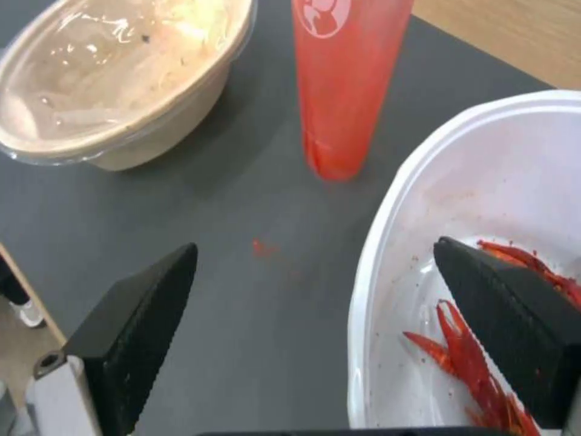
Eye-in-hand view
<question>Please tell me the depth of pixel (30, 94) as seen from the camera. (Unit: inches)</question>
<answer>8.8</answer>
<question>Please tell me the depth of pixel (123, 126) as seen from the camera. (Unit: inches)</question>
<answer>7.4</answer>
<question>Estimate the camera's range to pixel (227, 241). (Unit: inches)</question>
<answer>9.2</answer>
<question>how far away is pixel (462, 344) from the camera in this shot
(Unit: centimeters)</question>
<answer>17.7</answer>
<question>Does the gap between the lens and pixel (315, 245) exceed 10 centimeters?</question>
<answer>Yes.</answer>
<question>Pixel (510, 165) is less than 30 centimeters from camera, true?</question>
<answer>Yes.</answer>
